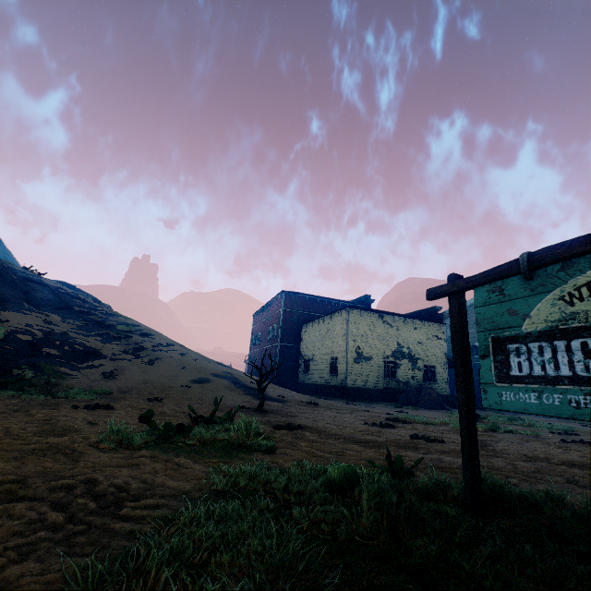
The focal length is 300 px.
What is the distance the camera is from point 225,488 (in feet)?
8.87

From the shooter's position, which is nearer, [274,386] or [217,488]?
[217,488]

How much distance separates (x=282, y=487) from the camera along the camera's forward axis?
2820mm

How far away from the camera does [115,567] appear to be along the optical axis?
1.43 meters

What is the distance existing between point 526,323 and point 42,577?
3.47 m

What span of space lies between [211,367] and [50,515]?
16.7 metres

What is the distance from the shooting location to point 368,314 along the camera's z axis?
24391 millimetres

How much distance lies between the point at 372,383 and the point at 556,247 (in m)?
22.3

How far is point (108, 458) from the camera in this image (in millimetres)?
3396

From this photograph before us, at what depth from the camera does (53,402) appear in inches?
299

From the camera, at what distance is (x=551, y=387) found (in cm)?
219

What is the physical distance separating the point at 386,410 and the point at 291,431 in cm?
983

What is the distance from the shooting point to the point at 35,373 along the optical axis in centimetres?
1056

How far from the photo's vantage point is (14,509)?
205cm

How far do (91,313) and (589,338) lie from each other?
23117mm

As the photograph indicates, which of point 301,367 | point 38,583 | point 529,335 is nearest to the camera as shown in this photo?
point 38,583

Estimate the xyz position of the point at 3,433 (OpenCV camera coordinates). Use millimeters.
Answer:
(-4134, 1953, 4180)

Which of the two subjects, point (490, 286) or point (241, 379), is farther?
point (241, 379)

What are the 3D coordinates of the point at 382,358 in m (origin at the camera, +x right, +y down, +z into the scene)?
(7.04, 5.10, 23.83)

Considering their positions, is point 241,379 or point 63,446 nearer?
point 63,446

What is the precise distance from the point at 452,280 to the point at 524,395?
133cm

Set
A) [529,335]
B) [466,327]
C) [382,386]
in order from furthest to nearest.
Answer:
[382,386], [466,327], [529,335]

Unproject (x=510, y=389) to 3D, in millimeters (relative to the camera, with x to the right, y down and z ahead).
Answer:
(1792, 782, 2467)
